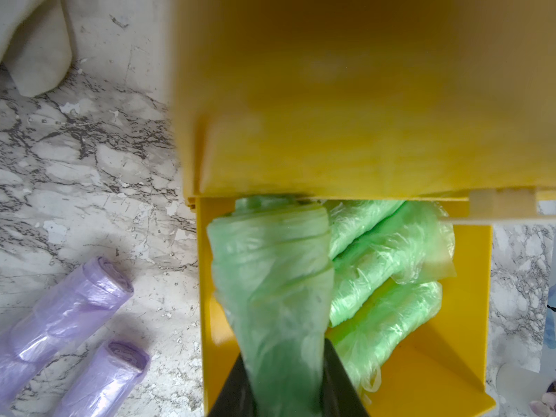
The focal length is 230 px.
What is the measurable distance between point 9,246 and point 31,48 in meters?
0.132

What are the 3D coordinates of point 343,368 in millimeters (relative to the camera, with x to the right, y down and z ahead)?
(20, 45, 70)

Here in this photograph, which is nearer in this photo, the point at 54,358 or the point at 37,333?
the point at 37,333

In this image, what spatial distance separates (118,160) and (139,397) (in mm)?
187

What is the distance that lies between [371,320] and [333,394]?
10.6 cm

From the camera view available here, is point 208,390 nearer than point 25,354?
Yes

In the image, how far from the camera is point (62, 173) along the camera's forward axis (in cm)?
18.2

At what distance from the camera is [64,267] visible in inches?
7.18

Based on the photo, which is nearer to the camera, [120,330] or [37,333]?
[37,333]

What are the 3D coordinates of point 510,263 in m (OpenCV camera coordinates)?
(0.403, 0.089, 0.392)

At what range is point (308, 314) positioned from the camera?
6.7cm

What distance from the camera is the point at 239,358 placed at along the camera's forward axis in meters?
0.077

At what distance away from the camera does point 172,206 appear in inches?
8.21

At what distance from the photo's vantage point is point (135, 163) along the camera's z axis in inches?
7.84

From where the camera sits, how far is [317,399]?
68mm

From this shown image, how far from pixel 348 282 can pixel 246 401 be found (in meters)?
0.087

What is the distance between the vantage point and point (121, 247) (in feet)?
0.641
